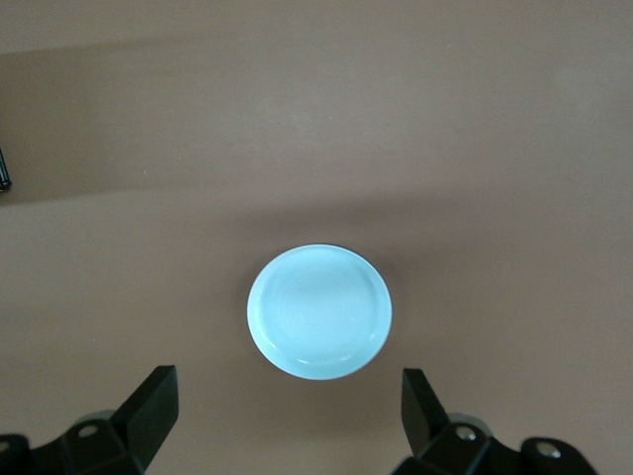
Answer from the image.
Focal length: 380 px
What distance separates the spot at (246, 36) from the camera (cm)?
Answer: 44.6 centimetres.
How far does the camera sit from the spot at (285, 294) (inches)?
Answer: 19.7 inches.
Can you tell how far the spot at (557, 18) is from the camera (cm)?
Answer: 43.5 centimetres.
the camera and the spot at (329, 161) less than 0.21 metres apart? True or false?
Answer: False.
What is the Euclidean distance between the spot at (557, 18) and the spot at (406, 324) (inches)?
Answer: 15.9 inches.
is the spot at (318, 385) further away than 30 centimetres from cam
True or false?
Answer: True.
